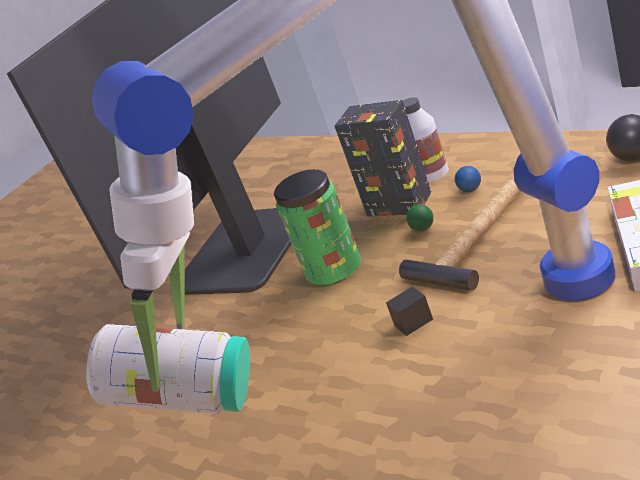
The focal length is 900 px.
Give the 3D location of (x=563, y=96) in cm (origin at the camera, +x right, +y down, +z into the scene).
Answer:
(77.7, -45.8, 286.5)

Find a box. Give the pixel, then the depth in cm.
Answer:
(383, 157), 132.3 cm

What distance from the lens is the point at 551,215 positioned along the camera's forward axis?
103.5 cm

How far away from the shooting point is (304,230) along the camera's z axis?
4.028ft

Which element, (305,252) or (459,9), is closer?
(459,9)

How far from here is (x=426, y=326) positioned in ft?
3.705

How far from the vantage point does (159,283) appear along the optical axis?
77.1 centimetres

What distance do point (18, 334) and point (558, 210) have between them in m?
0.902

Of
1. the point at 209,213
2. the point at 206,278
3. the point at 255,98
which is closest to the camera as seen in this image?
the point at 206,278

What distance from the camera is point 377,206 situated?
4.542 ft

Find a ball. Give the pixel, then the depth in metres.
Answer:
(467, 178), 1.340 metres

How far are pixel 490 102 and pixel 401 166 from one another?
2.148 meters

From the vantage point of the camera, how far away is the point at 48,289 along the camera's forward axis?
61.58 inches

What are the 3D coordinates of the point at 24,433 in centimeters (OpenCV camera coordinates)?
(-40.4, 26.5, 122.7)

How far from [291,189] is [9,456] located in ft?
1.702

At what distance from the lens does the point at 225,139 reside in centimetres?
140.9

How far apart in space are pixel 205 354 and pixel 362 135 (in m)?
0.567

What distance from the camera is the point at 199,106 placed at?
130.8cm

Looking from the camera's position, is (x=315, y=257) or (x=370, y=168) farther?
(x=370, y=168)
